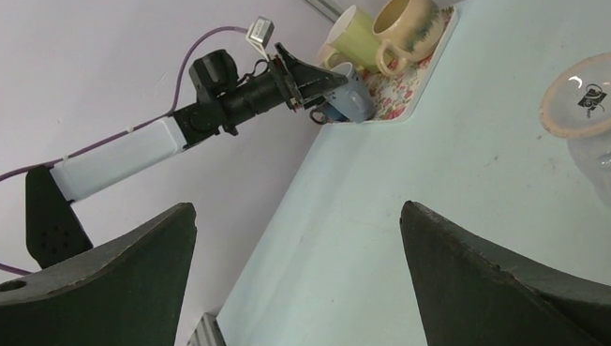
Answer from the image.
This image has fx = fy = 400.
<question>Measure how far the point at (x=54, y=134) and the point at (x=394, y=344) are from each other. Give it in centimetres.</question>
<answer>approx. 70.0 cm</answer>
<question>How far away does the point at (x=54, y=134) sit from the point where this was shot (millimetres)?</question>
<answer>approx. 748 mm</answer>
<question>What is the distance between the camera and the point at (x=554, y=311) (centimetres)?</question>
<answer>approx. 6.2 cm</answer>
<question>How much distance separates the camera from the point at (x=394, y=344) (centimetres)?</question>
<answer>approx. 42.0 cm</answer>
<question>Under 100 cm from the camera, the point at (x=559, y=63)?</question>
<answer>yes</answer>
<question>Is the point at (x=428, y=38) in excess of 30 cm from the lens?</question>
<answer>yes</answer>
